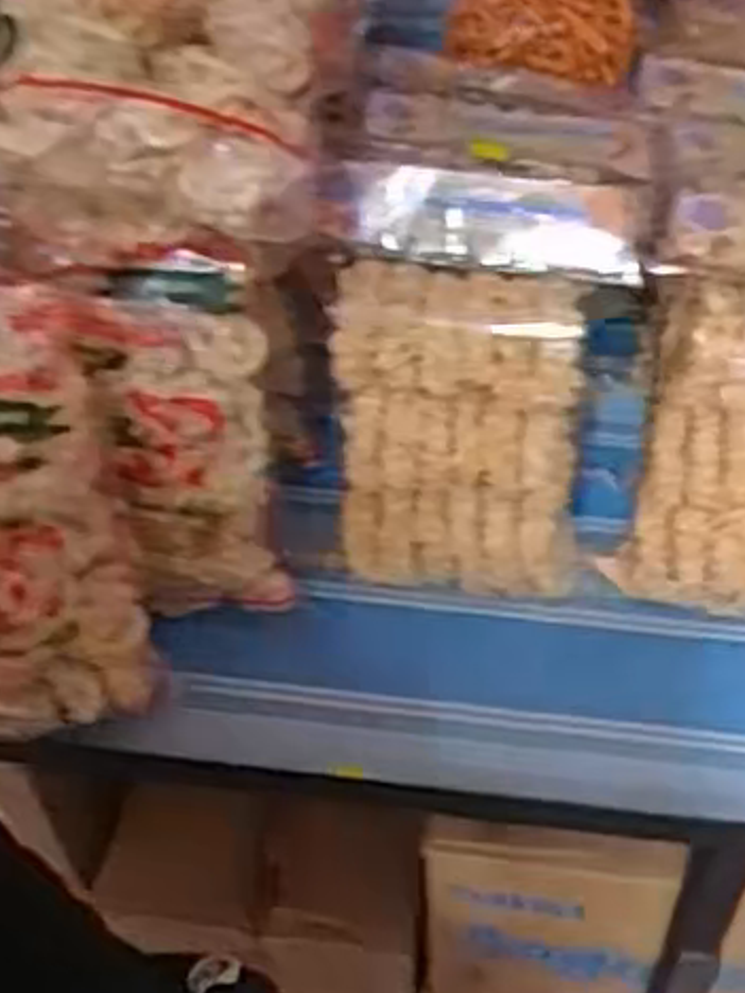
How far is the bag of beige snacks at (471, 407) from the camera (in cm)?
78.8
